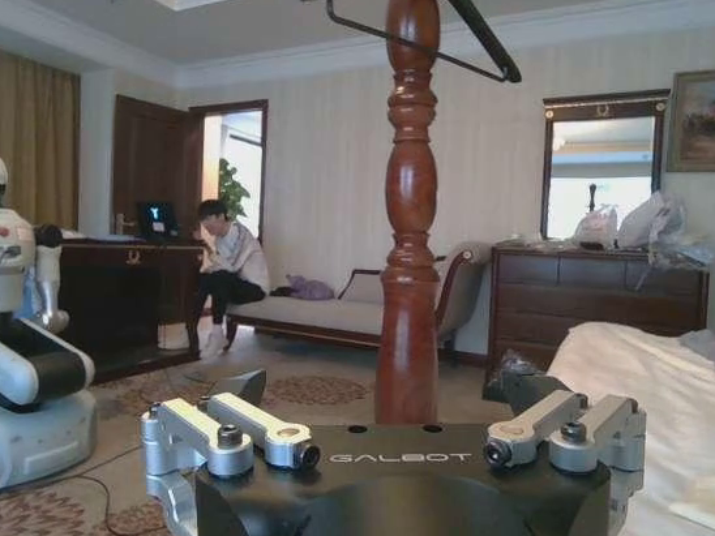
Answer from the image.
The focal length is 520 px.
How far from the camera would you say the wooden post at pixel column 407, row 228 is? approximately 0.75 metres
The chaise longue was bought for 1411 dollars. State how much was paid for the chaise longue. The chaise longue cost 1411 dollars.
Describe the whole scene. A dark gripper with silver linkages is in the foreground, in front of a turned, reddish-brown wooden post. Behind it, a person sits hunched at the end of a chaise longue near an open doorway, with part of a white and black robot at the left. On the right, a dark wooden dresser topped with plastic bags stands below a mirror, near a bed or surface with pale covers.
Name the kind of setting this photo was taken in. It is an indoor room that looks like a bedroom or hotel suite.
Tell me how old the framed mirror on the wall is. Can't tell from the photo.
